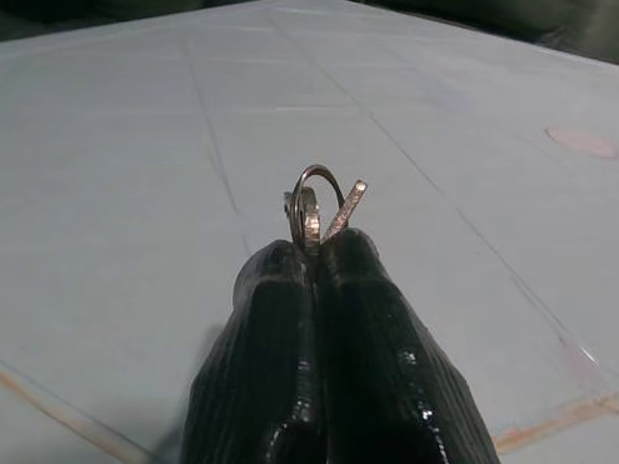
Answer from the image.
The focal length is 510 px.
Seen from the camera, pixel column 263, row 297 lies at a depth of 7 centimetres.
Relative to the camera, pixel column 615, row 377 sits at a depth of 18 centimetres.
From the viewpoint of this photo, pixel column 429, row 279 is 20 centimetres away.
By my estimate, pixel column 517, row 460 is 14 centimetres from the camera.
In camera coordinates, pixel column 568, row 382 has a depth of 17 centimetres.
The distance from the camera to pixel column 34, row 287 is 16 centimetres.
The segment joining pixel column 568, row 382 and pixel column 34, row 287 has a length of 18 centimetres.
